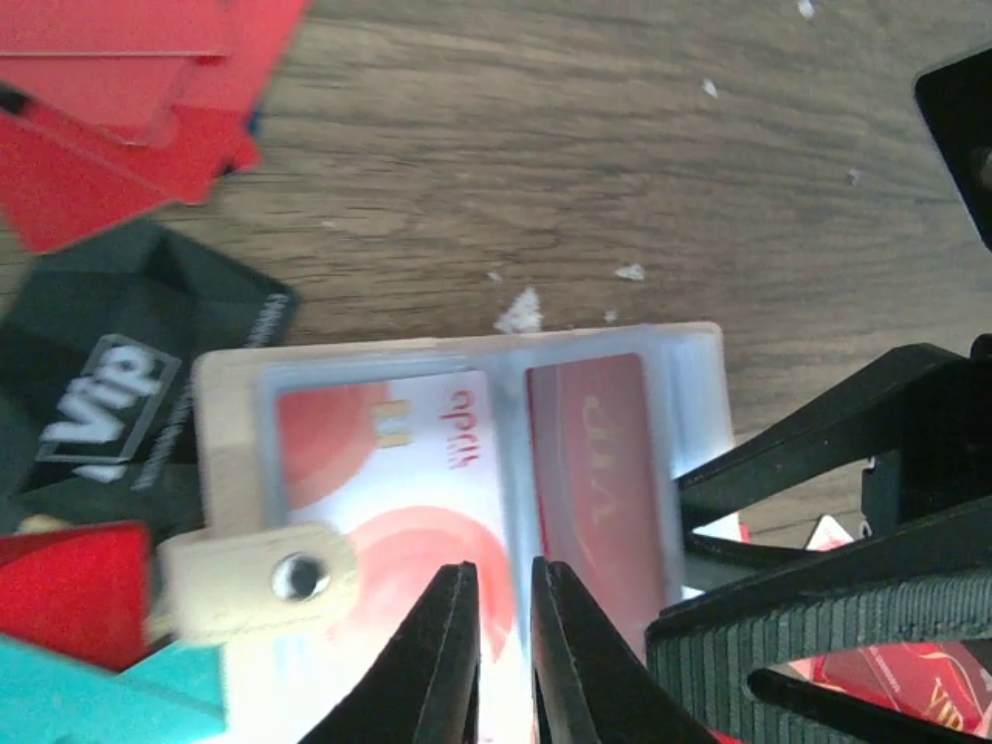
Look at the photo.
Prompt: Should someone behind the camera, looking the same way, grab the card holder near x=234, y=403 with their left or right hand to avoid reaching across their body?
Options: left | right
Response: left

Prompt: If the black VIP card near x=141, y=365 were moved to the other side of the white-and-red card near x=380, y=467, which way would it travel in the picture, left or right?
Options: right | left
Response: right

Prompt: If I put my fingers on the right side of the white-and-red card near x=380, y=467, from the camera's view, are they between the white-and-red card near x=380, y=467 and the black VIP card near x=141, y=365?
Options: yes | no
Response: no

